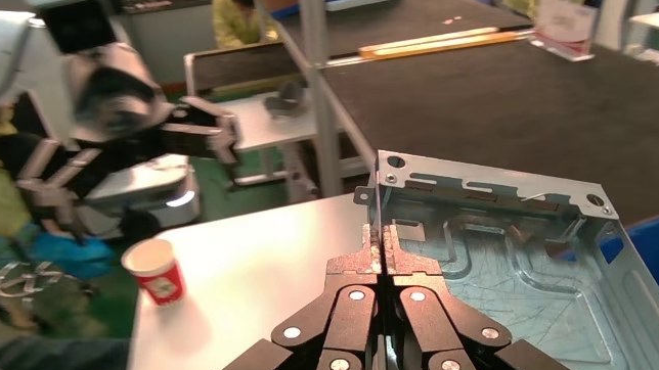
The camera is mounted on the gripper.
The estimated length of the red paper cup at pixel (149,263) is 126 mm.
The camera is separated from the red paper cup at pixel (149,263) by 771 mm.
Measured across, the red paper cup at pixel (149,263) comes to 78 mm.
